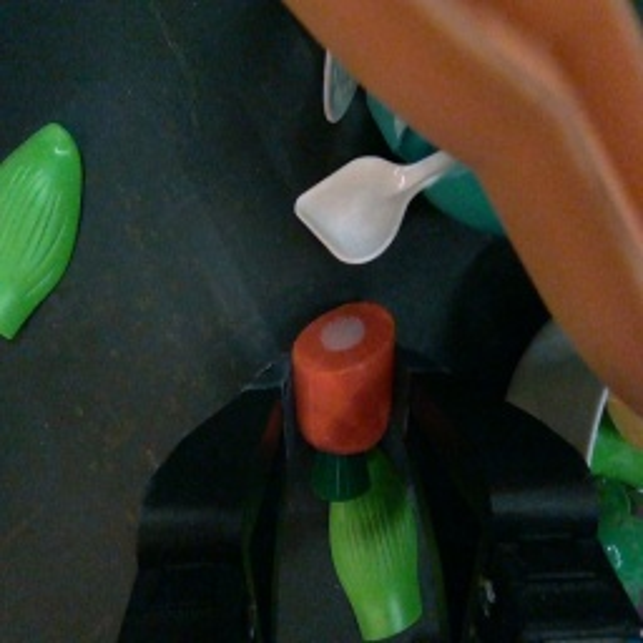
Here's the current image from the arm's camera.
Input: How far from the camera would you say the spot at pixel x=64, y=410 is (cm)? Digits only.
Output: 11.7
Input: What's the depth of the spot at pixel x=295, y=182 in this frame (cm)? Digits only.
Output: 12.5
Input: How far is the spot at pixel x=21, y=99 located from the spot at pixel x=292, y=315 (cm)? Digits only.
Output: 9.2
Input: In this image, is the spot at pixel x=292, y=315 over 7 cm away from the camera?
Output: Yep.
